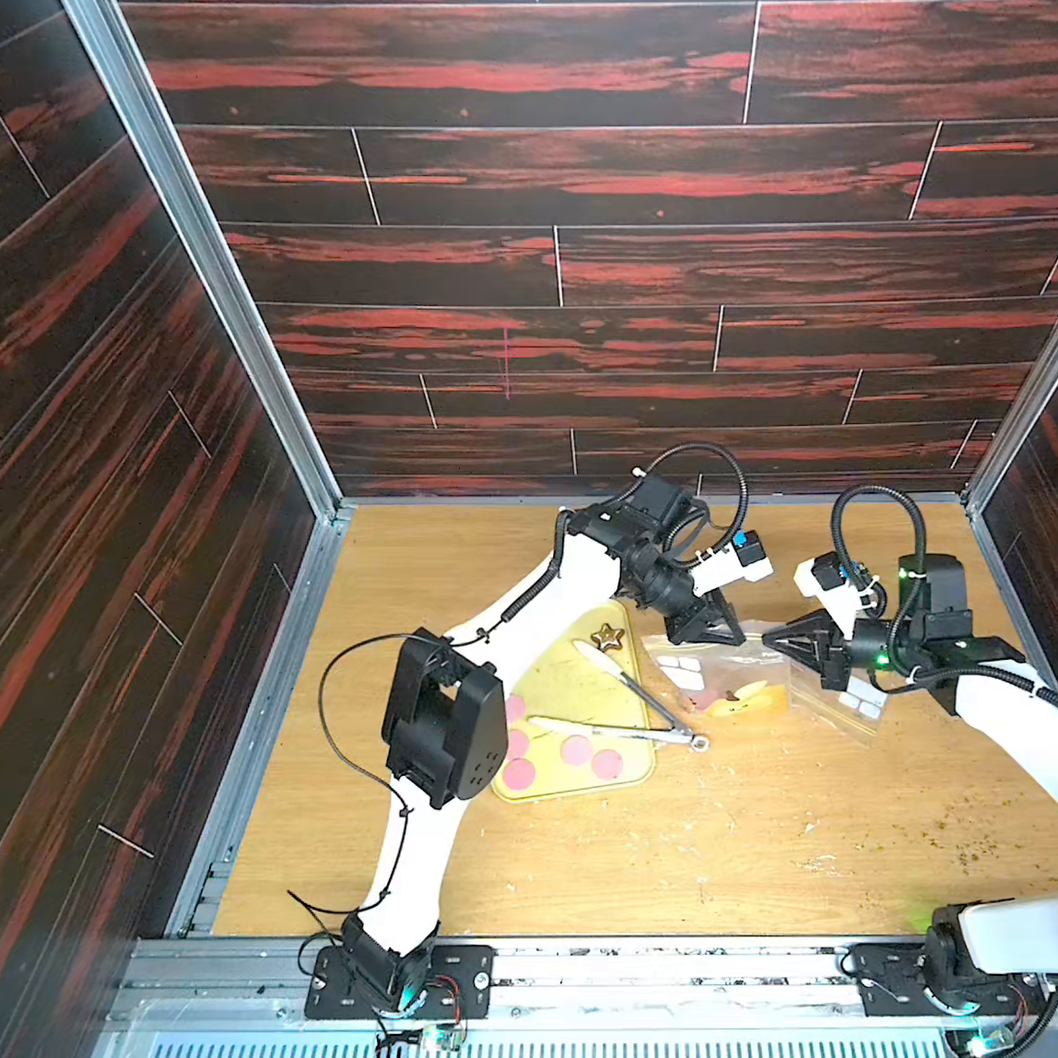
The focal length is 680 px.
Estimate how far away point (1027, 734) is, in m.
0.542
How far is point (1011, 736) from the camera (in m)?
0.561
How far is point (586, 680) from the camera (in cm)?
99.0
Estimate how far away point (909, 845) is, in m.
0.846
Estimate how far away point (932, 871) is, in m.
0.833
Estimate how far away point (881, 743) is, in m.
0.930
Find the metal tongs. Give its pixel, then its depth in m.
(672, 732), 0.911 m
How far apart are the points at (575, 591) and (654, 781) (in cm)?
40.0
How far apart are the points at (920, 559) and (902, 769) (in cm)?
38.0
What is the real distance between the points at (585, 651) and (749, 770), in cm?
28.2
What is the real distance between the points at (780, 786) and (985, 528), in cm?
67.6
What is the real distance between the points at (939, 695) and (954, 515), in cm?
66.2
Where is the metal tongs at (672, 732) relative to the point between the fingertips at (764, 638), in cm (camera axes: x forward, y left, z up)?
9.4, 10.4, -13.7
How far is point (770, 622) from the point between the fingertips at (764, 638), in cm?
3.0
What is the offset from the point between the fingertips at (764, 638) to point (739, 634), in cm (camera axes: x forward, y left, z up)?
-1.3, 3.2, 0.6
